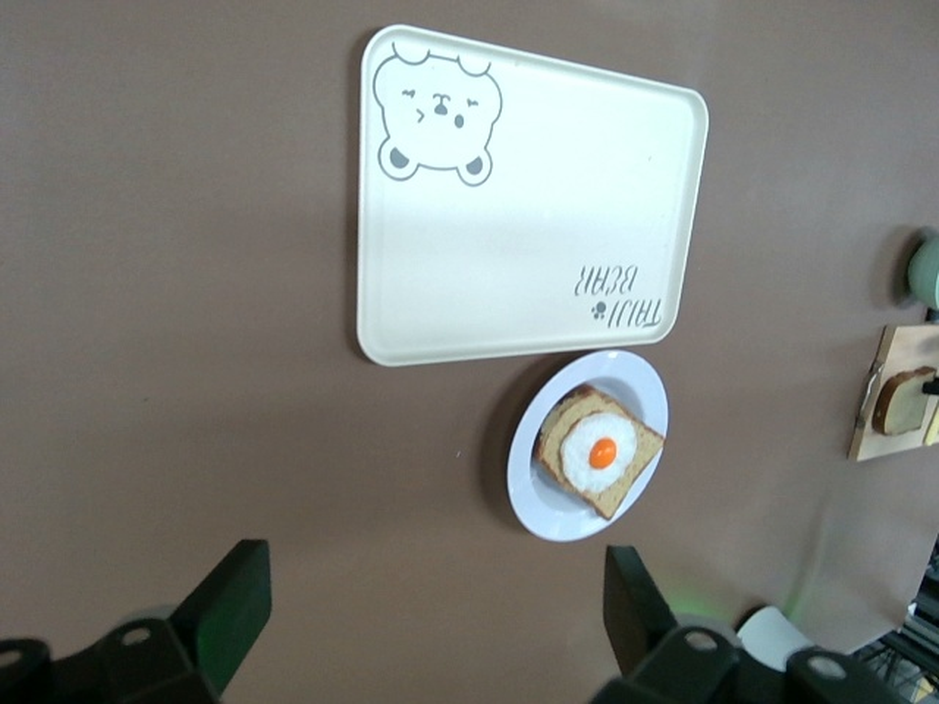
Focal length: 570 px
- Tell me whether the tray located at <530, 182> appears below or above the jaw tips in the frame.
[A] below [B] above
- B
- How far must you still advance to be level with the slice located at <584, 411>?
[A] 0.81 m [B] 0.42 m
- B
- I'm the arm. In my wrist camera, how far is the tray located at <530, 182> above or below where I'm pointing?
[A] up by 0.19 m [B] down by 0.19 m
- A
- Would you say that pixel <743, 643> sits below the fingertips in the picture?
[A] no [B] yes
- B
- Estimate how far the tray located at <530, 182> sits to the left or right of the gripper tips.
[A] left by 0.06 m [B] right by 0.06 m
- B
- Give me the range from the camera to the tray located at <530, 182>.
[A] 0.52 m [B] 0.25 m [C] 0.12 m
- A
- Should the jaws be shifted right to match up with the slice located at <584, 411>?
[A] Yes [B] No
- A
